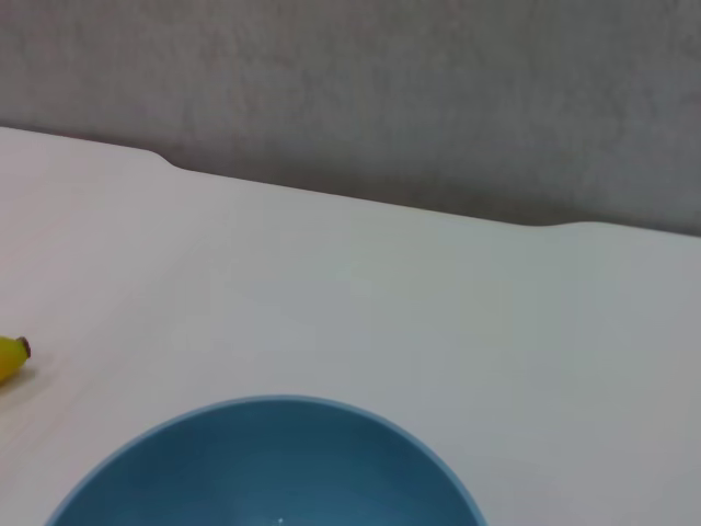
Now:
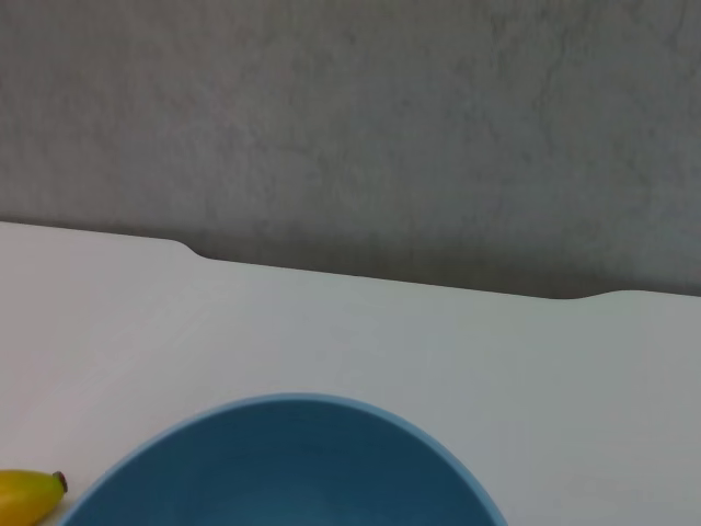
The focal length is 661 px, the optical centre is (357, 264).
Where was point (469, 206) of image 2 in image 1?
[448, 130]
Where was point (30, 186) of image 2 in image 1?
[5, 87]
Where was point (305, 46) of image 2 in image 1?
out of view
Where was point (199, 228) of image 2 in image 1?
[177, 140]
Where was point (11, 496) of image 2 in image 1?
out of view
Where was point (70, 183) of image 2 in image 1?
[47, 86]
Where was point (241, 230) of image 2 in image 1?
[219, 145]
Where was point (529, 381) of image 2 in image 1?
[493, 293]
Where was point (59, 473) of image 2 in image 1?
[23, 339]
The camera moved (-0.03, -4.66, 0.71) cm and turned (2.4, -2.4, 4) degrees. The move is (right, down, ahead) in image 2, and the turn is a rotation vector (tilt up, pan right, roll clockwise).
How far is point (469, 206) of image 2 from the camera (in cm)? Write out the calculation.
Same point in image 1: (448, 130)
Lens distortion: small
Corrected for the turn = (448, 130) rotated by (-2.4, 2.4, -4) degrees = (467, 151)
Disparity in y = 151 − 206 = -55 px
Pixels from centre = 151 − 264 = -113 px
Depth = (focal length × move down − pixels from centre × move ahead) ÷ disparity = (661 × (-4.66) − (-113) × 0.71) ÷ (-55) = (-3080.26 − (-80.23)) ÷ (-55) = -3000.03 ÷ (-55) = 54.5 cm
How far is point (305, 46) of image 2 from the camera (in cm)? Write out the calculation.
Same point in image 1: out of view, so can't triangulate
Depth ≈ 51.5 cm
